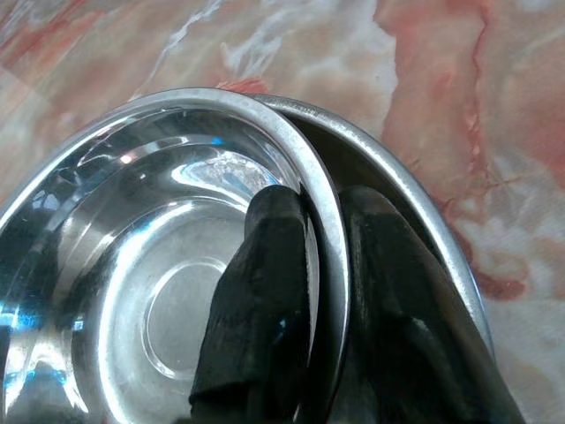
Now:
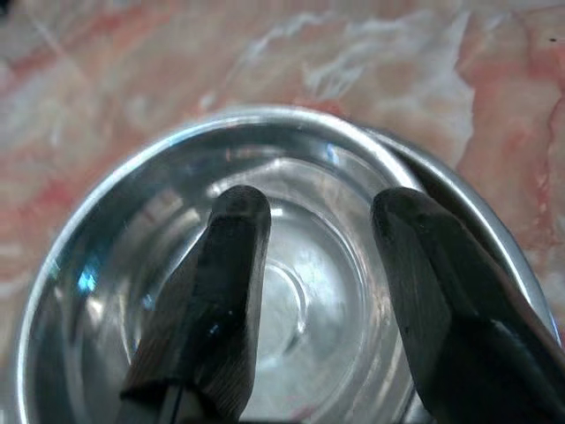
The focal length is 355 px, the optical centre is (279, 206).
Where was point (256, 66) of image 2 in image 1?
[177, 57]
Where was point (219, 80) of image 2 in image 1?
[142, 79]
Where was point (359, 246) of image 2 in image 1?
hidden
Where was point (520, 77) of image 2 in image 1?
[441, 15]
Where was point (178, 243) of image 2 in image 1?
[109, 257]
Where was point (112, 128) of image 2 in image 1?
[44, 149]
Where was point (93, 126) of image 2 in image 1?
[25, 151]
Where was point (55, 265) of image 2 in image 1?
out of view
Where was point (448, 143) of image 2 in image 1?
[373, 99]
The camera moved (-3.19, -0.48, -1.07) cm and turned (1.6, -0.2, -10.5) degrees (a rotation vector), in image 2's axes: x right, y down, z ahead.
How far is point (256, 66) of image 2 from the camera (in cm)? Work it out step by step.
Same point in image 1: (177, 57)
Lens distortion: small
Corrected for the turn = (177, 57) rotated by (-1.6, 0.2, 10.5) degrees = (207, 53)
Shift in x = 207 − 256 = -49 px
Pixels from centre = 207 − 279 = -72 px
Depth = (focal length × move right − pixels from centre × move ahead) / shift = (355 × (-3.19) − (-72) × (-1.07)) / (-49) = (-1132.45 − 77.04) / (-49) = -1209.49 / (-49) = 24.7 cm
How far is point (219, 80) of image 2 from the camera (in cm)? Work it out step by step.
Same point in image 1: (142, 79)
Lens distortion: small
Corrected for the turn = (142, 79) rotated by (-1.6, 0.2, 10.5) degrees = (169, 68)
Shift in x = 169 − 219 = -50 px
Pixels from centre = 169 − 279 = -110 px
Depth = (focal length × move right − pixels from centre × move ahead) / shift = (355 × (-3.19) − (-110) × (-1.07)) / (-50) = (-1132.45 − 117.7) / (-50) = -1250.15 / (-50) = 25.0 cm
